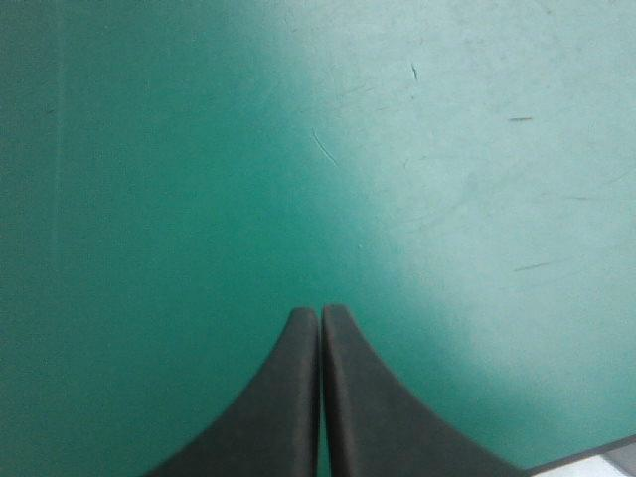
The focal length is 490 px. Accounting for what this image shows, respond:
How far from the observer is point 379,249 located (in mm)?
218

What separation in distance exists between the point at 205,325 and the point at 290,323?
0.433ft

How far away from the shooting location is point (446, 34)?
234 mm

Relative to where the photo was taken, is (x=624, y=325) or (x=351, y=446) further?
(x=624, y=325)

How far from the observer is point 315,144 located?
0.236m

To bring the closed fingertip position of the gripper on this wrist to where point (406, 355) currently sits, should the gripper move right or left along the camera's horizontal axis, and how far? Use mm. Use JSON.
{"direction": "right", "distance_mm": 37}

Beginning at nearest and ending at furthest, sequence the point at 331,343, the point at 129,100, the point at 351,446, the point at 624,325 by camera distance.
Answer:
1. the point at 351,446
2. the point at 331,343
3. the point at 624,325
4. the point at 129,100

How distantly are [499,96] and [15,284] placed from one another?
0.829 ft

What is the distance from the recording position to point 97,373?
23.2 centimetres

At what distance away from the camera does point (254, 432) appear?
0.068 metres

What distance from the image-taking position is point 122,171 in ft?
0.835

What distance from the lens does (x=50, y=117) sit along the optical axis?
27.2 cm

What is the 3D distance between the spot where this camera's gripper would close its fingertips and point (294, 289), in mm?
102

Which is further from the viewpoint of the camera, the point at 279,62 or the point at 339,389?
the point at 279,62

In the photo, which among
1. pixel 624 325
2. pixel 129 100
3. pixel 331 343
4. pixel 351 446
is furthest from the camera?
pixel 129 100

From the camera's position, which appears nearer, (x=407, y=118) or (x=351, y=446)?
(x=351, y=446)

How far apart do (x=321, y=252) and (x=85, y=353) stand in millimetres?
122

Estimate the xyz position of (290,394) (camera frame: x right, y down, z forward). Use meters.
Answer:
(-0.004, 0.029, 0.079)

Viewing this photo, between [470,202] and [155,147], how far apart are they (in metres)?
0.157

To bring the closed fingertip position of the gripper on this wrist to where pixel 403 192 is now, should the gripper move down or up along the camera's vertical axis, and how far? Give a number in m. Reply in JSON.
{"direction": "up", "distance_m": 0.041}

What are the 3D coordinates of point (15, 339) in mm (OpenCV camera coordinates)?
(-147, 62, 244)

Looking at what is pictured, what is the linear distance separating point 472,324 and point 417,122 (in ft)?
0.305

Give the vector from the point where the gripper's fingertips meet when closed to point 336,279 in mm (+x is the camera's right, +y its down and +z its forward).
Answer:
(8, -2, 99)

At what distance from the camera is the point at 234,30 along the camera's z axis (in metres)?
0.260

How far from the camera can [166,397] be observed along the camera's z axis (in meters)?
0.223

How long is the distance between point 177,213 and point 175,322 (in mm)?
53

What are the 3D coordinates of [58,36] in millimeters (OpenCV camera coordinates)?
(-146, -101, 283)
